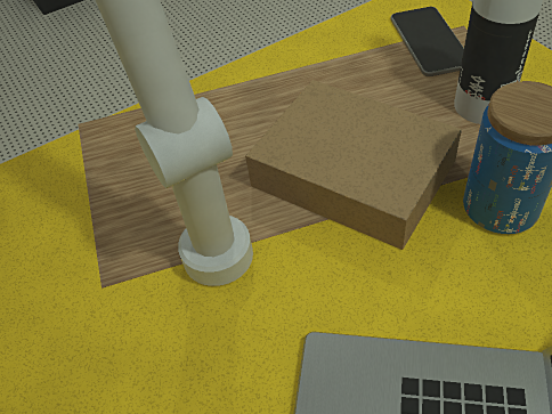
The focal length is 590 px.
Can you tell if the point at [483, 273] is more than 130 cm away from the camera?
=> no
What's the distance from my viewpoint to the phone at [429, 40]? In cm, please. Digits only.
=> 87.5
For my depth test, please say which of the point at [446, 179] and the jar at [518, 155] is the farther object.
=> point at [446, 179]
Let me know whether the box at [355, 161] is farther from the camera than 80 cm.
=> no
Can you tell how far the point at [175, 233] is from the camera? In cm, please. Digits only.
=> 69.5
